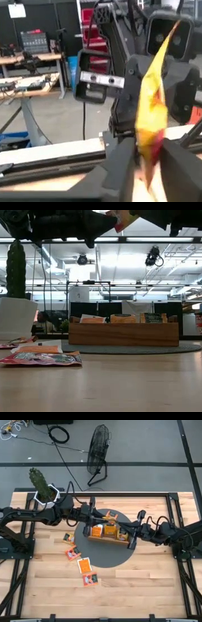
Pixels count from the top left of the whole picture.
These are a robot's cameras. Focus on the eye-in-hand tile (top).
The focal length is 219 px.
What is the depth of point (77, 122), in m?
2.935
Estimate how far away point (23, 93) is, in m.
1.635
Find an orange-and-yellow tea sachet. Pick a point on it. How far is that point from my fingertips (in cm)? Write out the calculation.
Where the fingertips would meet: pixel (147, 149), depth ≈ 11.0 cm
Orange-and-yellow tea sachet: pixel (151, 109), depth ≈ 9.6 cm
Ahead = object depth - fingertip depth = 9.6 - 11.0 = -1.4 cm
Right of the fingertips ≈ 0.0 cm
Down from the fingertips ≈ -2.0 cm
Distance = sqrt(ahead^2 + right^2 + down^2) = sqrt((-1.4)^2 + 0.0^2 + (-2.0)^2) = 2.4 cm
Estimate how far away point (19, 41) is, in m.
3.760
